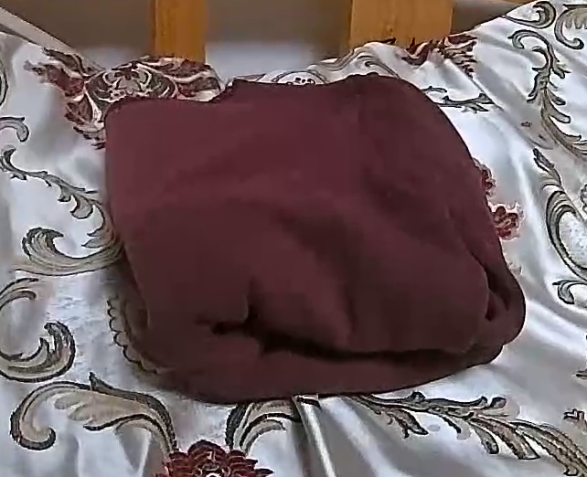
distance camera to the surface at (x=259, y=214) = 285 mm
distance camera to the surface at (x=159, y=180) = 379 mm
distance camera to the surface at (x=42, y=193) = 395 mm
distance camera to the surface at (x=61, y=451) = 245 mm
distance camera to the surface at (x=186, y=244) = 274 mm
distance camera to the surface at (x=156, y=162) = 394 mm
